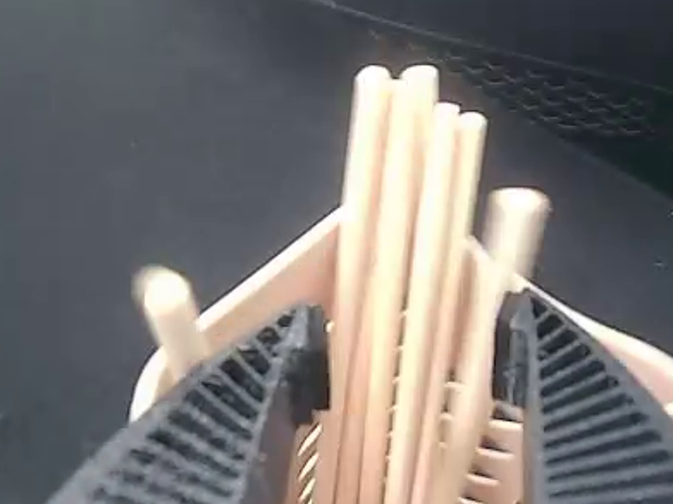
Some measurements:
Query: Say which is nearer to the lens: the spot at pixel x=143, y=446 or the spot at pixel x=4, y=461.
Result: The spot at pixel x=143, y=446.
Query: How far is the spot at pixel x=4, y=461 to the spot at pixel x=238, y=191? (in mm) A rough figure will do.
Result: About 150 mm.
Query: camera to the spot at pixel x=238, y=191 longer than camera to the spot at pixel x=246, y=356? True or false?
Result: True.
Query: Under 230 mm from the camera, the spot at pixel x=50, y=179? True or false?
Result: False.
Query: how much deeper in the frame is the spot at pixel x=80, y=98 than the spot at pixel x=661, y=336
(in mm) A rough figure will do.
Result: About 78 mm.
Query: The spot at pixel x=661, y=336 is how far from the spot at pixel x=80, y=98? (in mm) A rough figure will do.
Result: About 308 mm.
